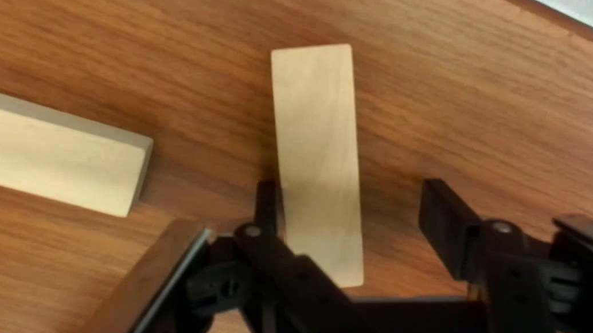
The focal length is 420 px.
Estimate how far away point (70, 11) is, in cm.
14.6
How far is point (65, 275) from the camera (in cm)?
17.9
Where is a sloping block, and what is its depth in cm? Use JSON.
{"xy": [38, 151], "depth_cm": 14.6}
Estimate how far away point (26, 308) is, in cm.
18.4
